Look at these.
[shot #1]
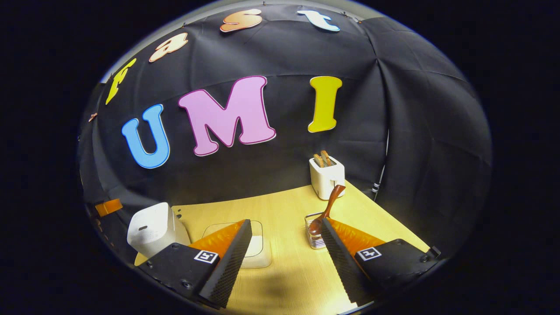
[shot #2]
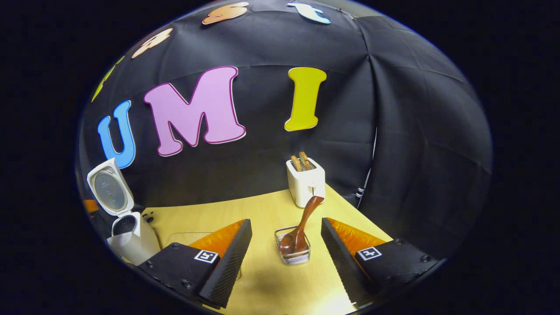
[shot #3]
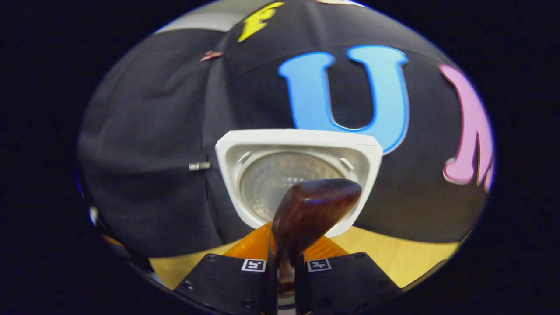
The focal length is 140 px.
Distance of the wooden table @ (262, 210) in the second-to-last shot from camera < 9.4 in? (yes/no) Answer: No
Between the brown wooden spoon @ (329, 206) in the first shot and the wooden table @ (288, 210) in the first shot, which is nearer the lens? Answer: brown wooden spoon
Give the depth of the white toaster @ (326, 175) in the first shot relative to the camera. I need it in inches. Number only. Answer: 21.3
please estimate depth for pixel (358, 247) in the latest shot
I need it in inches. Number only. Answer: 13.4
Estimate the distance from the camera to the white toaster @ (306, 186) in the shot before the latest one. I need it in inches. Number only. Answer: 19.0
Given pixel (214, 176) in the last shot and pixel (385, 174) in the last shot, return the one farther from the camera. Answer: pixel (214, 176) in the last shot
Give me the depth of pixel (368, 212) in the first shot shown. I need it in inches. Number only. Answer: 16.8
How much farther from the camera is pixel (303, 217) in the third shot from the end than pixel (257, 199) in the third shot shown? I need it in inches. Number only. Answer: 10.5
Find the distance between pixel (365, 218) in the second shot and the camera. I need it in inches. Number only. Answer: 15.5
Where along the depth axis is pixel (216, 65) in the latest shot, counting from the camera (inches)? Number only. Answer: 16.2
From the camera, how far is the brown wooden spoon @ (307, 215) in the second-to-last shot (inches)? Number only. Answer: 11.9
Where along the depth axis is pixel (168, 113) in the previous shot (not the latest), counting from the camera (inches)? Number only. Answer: 13.0
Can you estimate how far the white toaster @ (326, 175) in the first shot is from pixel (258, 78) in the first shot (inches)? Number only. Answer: 19.6
